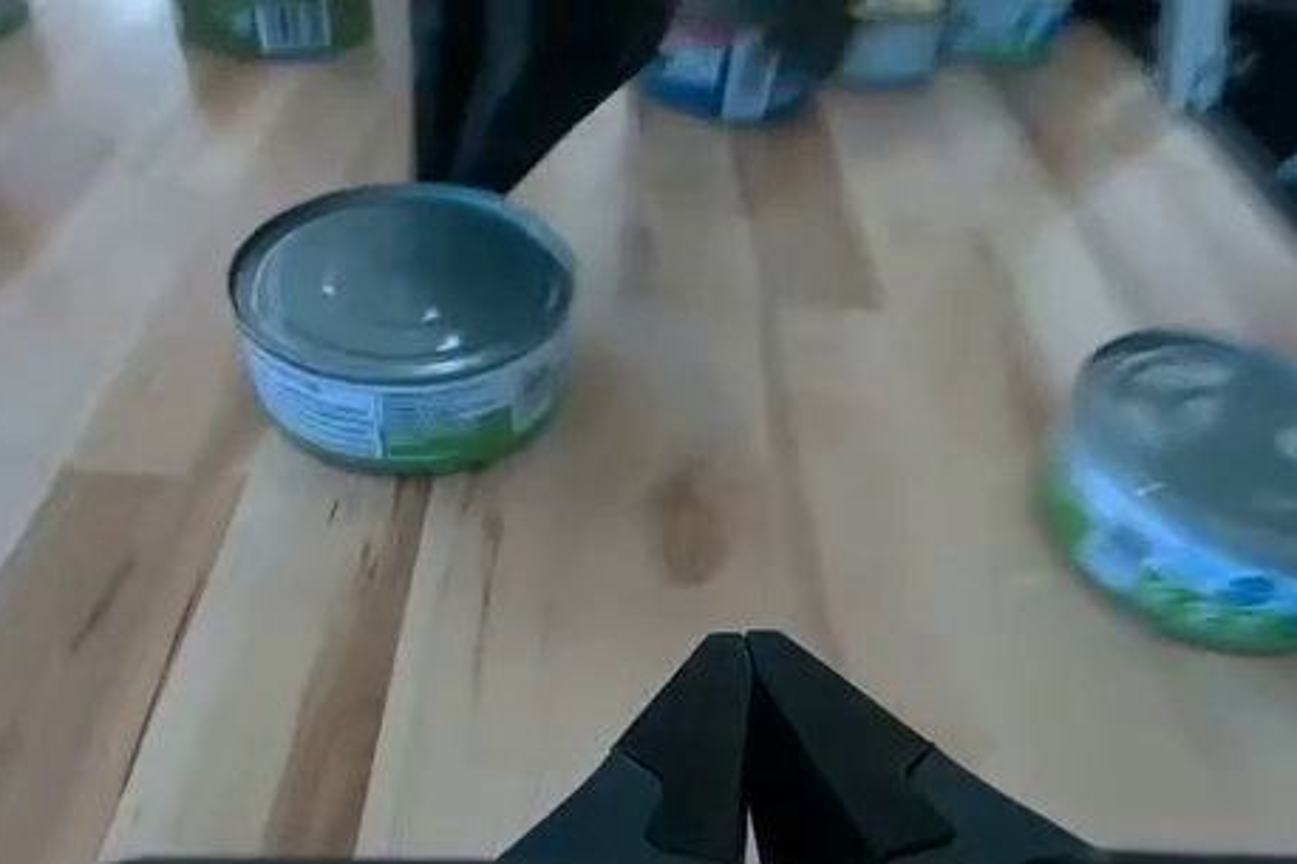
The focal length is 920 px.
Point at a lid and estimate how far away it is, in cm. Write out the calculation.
Pixel: (400, 284)
Edges: (230, 283), (570, 283)
Size in the image = 570 - 230 = 340 px
True size: about 8.1 cm
Depth = focal length * true size / size in the image = 920 * 8.1 / 340 = 21.9 cm
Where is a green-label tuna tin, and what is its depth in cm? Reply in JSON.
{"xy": [1233, 499], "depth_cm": 20.6}
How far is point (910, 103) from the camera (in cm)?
41.1
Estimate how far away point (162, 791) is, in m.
0.169
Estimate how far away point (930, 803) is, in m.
0.065
